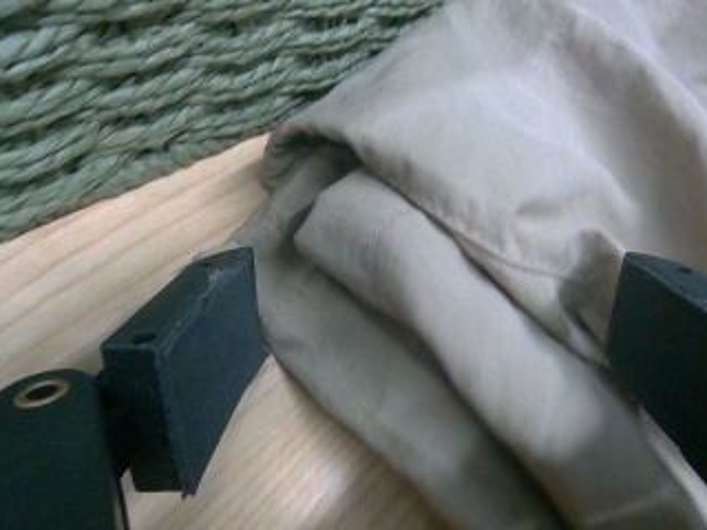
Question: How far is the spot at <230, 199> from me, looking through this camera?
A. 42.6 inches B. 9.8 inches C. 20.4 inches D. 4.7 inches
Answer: D.

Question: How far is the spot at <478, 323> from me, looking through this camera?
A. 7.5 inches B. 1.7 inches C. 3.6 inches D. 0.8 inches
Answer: C.

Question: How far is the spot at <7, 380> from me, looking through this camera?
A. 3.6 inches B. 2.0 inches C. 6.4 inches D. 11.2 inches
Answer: A.

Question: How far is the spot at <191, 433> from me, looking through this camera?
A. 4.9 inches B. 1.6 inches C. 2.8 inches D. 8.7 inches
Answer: C.

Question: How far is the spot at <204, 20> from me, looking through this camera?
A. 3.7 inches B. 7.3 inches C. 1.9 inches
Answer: A.

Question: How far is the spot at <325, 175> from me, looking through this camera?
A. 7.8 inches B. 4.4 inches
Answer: B.

